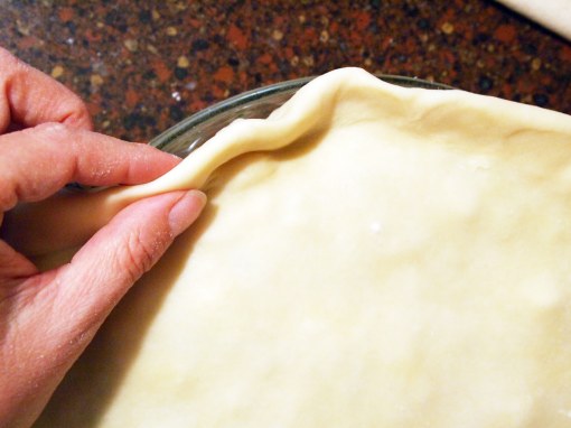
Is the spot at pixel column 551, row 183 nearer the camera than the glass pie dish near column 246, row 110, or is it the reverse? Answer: the spot at pixel column 551, row 183
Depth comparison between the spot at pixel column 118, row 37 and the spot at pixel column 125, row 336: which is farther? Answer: the spot at pixel column 118, row 37
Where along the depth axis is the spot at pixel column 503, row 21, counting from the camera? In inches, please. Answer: 16.9 in
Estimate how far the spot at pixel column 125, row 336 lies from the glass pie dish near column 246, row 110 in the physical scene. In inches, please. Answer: 4.4 in
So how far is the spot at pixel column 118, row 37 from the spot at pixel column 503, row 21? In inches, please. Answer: 7.5 in
